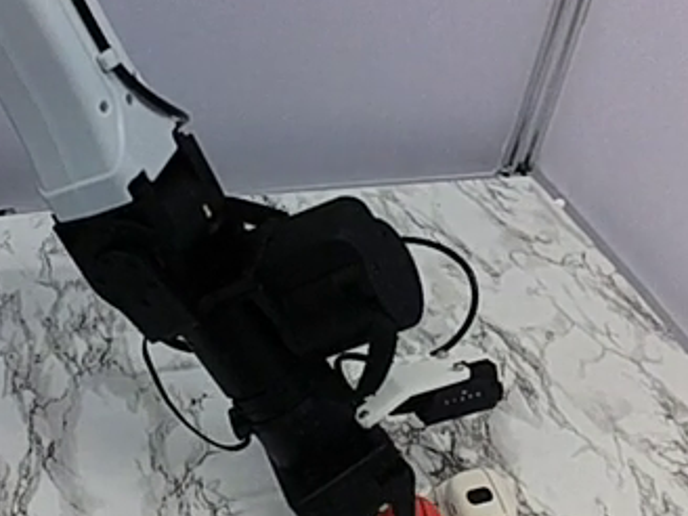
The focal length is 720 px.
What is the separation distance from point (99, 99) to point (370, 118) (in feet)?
1.805

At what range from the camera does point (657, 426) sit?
23.43 inches

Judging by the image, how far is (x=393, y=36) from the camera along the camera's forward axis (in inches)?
30.22

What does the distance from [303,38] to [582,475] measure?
0.496m

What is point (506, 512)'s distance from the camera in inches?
18.66

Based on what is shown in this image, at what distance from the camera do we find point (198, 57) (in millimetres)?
690

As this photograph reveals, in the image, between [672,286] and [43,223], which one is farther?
[672,286]

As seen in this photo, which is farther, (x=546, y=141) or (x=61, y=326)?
(x=546, y=141)

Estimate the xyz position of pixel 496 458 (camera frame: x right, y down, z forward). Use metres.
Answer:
(0.119, 0.154, 0.539)

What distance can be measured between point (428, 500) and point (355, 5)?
0.493 metres

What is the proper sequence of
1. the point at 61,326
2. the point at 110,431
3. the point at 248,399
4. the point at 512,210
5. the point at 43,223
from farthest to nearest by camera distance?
1. the point at 512,210
2. the point at 43,223
3. the point at 61,326
4. the point at 110,431
5. the point at 248,399

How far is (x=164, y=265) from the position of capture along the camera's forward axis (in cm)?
33.4

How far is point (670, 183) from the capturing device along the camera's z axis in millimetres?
734

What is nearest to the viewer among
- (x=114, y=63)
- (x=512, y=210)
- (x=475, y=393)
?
(x=114, y=63)

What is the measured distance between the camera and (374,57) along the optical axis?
0.775 m

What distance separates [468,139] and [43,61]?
27.17 inches

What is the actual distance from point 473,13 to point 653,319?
0.391 m

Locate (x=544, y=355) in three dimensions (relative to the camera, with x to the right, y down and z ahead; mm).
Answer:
(183, 89, 641)

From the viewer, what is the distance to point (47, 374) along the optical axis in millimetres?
510

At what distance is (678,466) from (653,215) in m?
0.304

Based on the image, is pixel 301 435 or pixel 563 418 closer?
pixel 301 435

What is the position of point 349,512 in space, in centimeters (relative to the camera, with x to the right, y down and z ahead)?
(0.5, 14.1, 38.6)

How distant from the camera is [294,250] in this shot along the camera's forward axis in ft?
1.106
